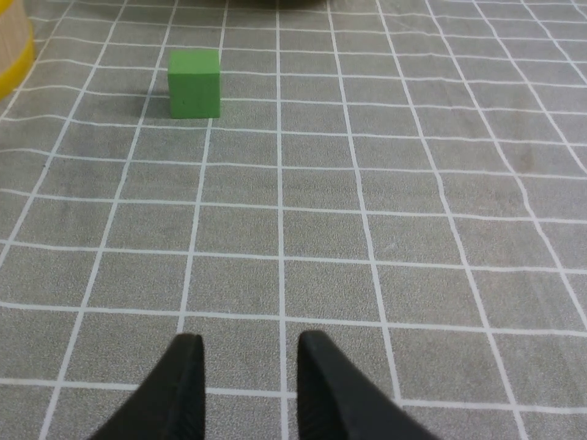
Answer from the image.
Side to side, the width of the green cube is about 3.4 cm.
